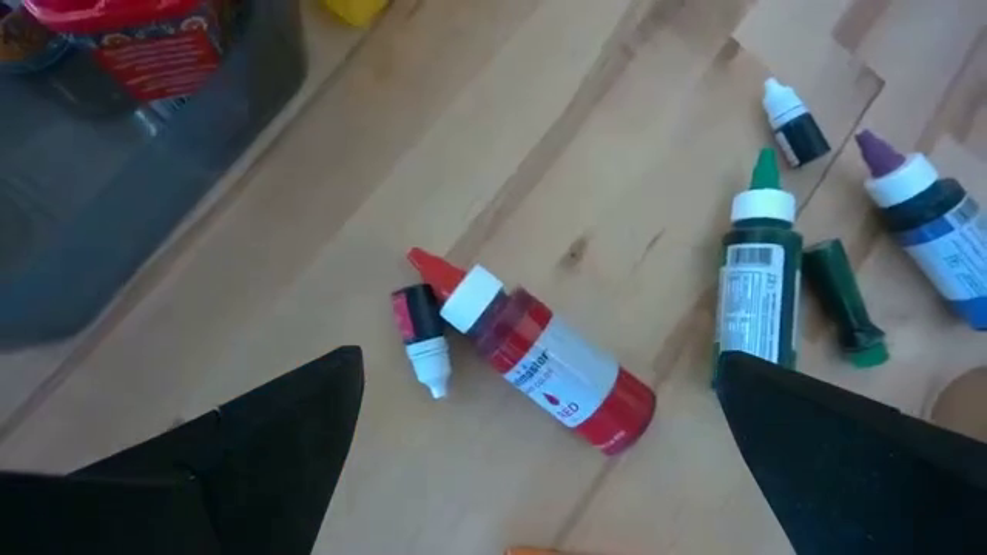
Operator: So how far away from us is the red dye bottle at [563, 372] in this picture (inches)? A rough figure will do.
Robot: 8
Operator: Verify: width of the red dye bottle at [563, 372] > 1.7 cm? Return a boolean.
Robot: True
